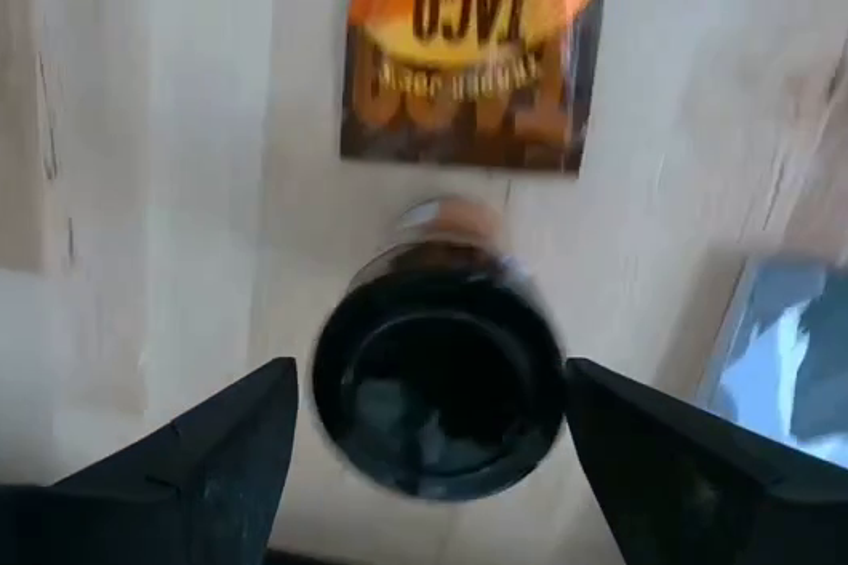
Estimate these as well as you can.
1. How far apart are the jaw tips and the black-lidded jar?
1.2 centimeters
